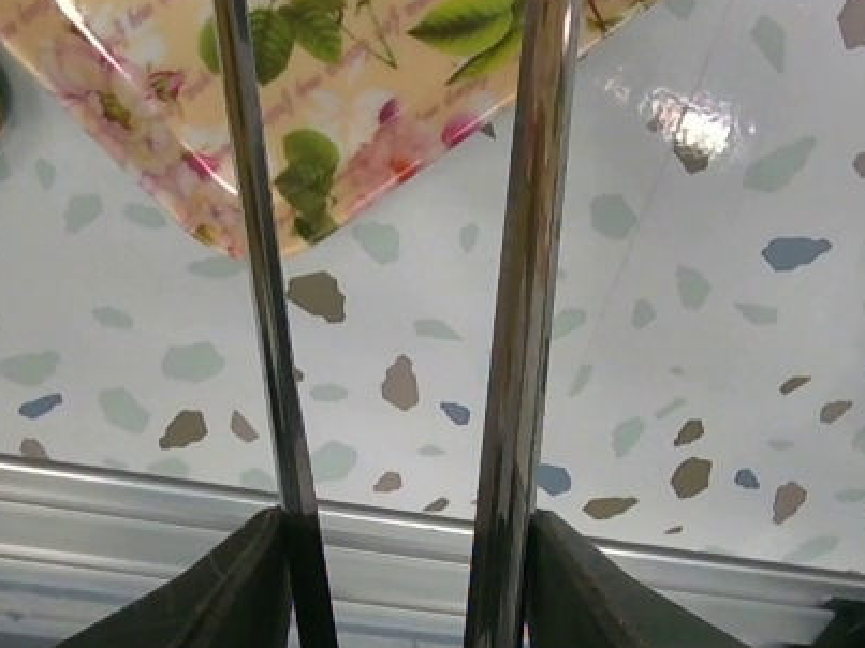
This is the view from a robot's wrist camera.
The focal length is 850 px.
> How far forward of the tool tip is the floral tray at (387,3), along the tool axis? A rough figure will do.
12 centimetres.
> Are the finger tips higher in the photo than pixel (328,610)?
Yes.
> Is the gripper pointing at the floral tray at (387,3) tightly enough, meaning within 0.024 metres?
No.
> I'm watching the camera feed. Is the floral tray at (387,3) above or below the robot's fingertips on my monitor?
Above.
